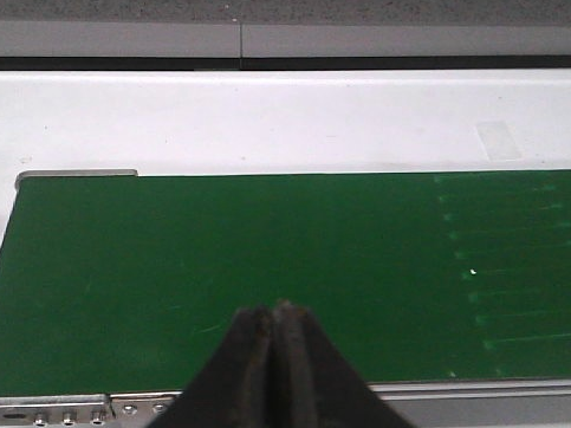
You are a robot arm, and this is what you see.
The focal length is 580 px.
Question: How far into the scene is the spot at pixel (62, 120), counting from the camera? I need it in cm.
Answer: Roughly 50.9 centimetres.

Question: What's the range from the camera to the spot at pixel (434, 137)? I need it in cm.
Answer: Estimated at 52.2 centimetres.

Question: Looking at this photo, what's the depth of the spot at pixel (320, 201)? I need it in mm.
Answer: Close to 379 millimetres.

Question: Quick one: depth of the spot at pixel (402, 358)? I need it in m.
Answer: About 0.314 metres from the camera.

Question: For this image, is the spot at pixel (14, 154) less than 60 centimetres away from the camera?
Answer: Yes

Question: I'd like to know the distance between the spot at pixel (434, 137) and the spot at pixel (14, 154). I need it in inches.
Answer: It comes to 14.3 inches.

